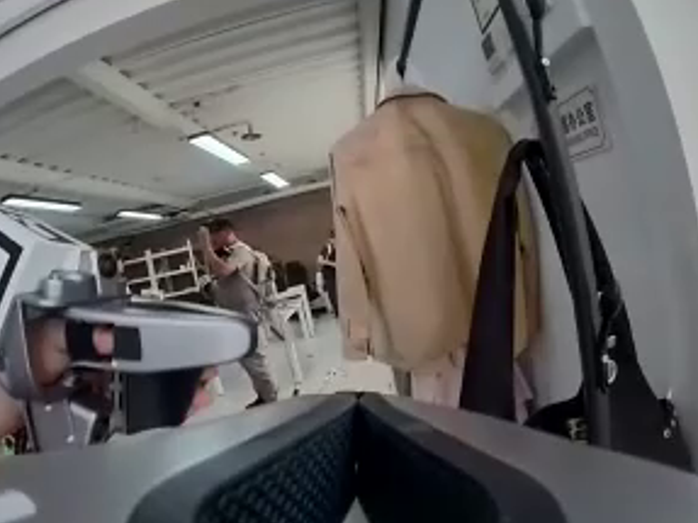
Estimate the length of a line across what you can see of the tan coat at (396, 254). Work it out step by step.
True size: about 72.1 cm
Endpoints: (374, 355), (433, 96)
Size in the image = sqrt((433 - 374)^2 + (355 - 96)^2) = 266 px
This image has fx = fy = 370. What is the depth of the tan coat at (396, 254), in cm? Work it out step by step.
Depth = focal length * true size / size in the image = 370 * 72.1 / 266 = 100.3 cm
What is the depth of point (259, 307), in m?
2.949
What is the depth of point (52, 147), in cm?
312.3
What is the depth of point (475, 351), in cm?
36.4
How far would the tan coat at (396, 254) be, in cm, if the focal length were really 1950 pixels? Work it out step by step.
Depth = focal length * true size / size in the image = 1950 * 72.1 / 266 = 528.6 cm
